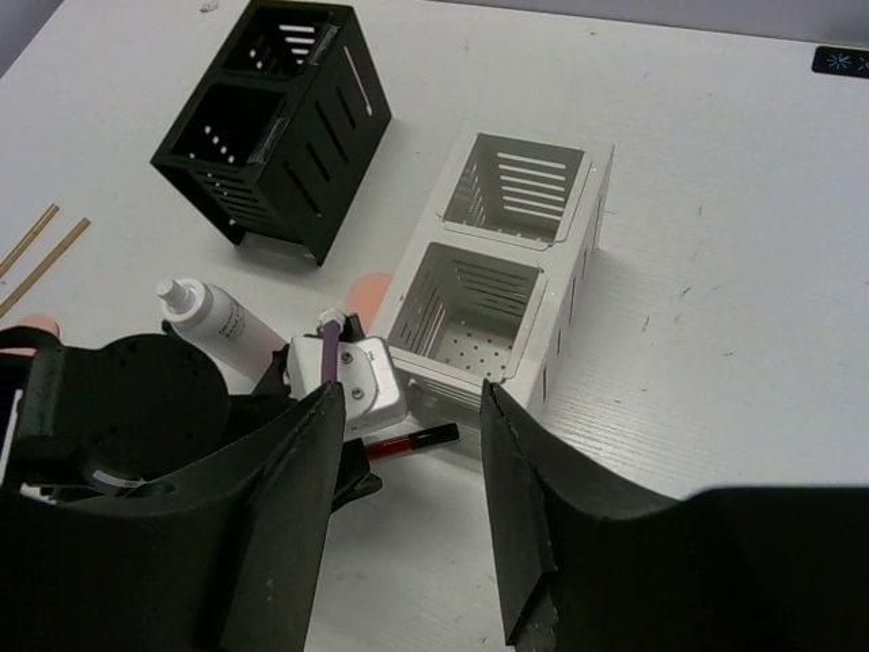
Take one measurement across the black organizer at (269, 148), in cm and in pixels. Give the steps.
Real size ~ 16.3 cm
Edge pixels: (202, 80), (368, 163)
Size in pixels = sqrt((368 - 202)**2 + (163 - 80)**2) = 186 px
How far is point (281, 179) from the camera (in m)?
0.42
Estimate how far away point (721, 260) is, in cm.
43.6
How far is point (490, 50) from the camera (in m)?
0.57
